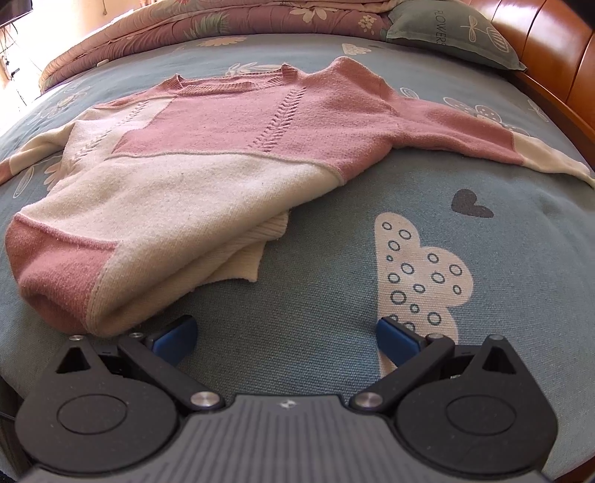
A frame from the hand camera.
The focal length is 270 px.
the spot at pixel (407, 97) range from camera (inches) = 12
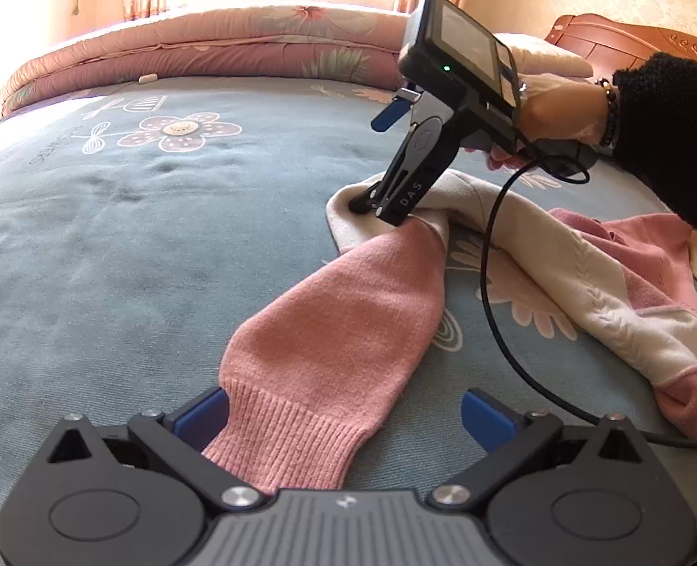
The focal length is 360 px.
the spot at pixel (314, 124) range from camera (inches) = 20
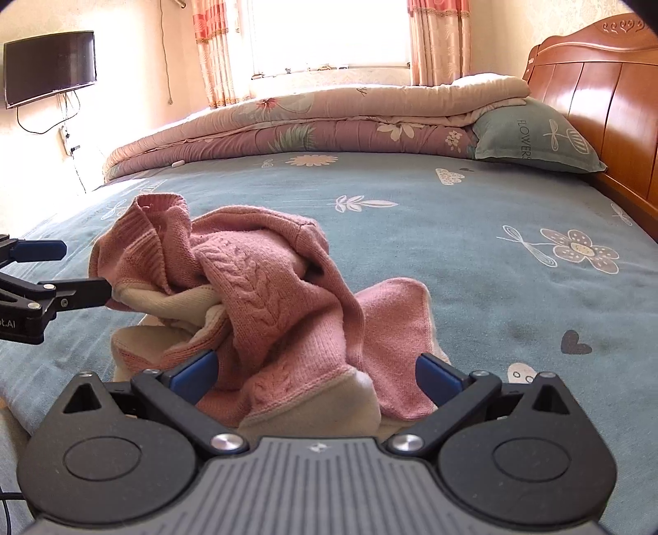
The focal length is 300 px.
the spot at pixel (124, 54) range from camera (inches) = 59
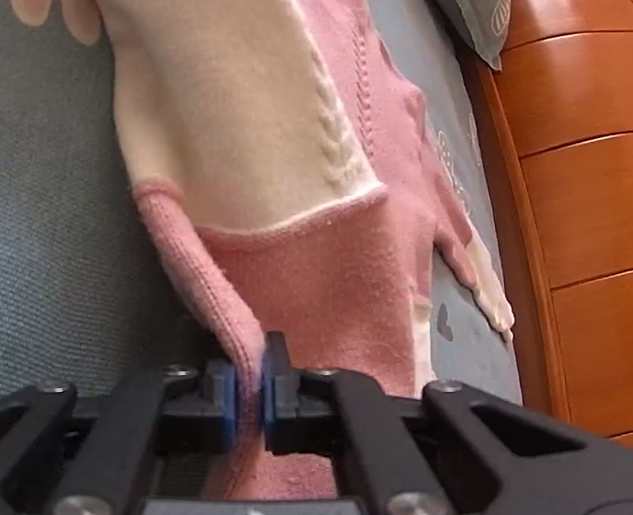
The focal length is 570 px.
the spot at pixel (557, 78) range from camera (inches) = 41
